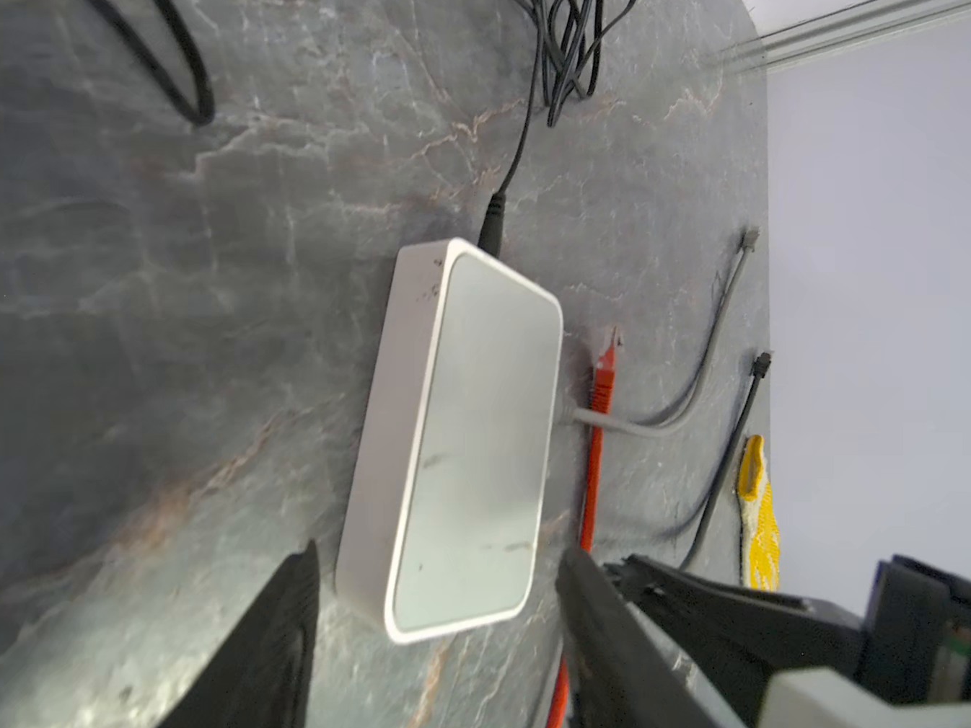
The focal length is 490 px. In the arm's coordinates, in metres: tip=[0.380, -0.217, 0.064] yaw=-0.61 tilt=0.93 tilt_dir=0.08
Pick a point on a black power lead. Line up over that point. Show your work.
Black power lead: at (565, 52)
Going straight down, the gripper lands at: (288, 524)
Gap right in the picture ≈ 0.132 m
Gap up in the picture ≈ 0.169 m
Picture right, in the arm's axes = (cos(yaw), sin(yaw)) = (cos(-0.61), sin(-0.61)) = (0.820, -0.573)
Picture up, in the arm's axes = (-sin(yaw), cos(yaw)) = (0.573, 0.820)
Move = gap right × picture right + gap up × picture up = 0.132 × (0.820, -0.573) + 0.169 × (0.573, 0.820) = (0.205, 0.063) m
New position = tip + move = (0.380, -0.217) + (0.205, 0.063) = (0.585, -0.154) m
Distance to move = √(0.205² + 0.063²) = 0.214 m
Lined up before moving (within 0.02 m)? 0.214 ≥ 0.02, so no
